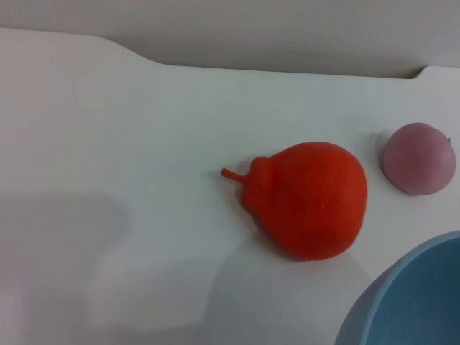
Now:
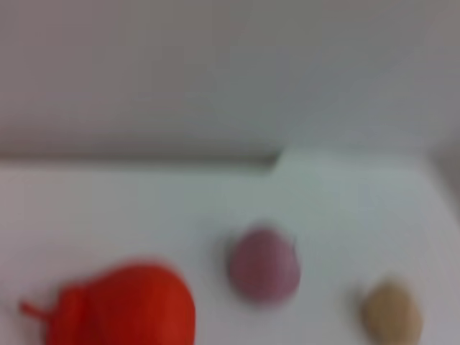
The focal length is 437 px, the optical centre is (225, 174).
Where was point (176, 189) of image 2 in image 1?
[330, 89]
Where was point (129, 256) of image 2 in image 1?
[295, 143]
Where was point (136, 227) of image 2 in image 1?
[298, 119]
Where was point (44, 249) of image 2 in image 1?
[230, 130]
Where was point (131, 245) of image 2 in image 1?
[295, 134]
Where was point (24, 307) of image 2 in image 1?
[222, 172]
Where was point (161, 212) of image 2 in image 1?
[318, 108]
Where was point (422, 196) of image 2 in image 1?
out of view
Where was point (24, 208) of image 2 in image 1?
[211, 96]
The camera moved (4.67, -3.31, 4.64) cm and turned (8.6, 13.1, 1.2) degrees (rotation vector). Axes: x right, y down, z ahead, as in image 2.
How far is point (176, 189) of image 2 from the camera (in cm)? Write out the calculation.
Match in image 1: (330, 89)
Lens distortion: small
With the camera's turn undone = (330, 89) rotated by (-8.6, -13.1, -1.2) degrees = (226, 156)
Disparity in x = 226 - 176 = 50 px
Pixels from centre = 226 - 225 = 1 px
Depth = (focal length × move right - pixels from centre × move ahead) / disparity = (437 × 4.67 - 1 × 4.64) / 50 = (2040.79 - 4.64) / 50 = 2036.15 / 50 = 40.7 cm
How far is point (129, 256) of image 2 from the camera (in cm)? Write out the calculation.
Match in image 1: (295, 143)
Lens distortion: small
With the camera's turn undone = (295, 143) rotated by (-8.6, -13.1, -1.2) degrees = (194, 209)
Disparity in x = 194 - 129 = 65 px
Pixels from centre = 194 - 225 = -31 px
Depth = (focal length × move right - pixels from centre × move ahead) / disparity = (437 × 4.67 - (-31) × 4.64) / 65 = (2040.79 - (-143.84)) / 65 = 2184.63 / 65 = 33.6 cm
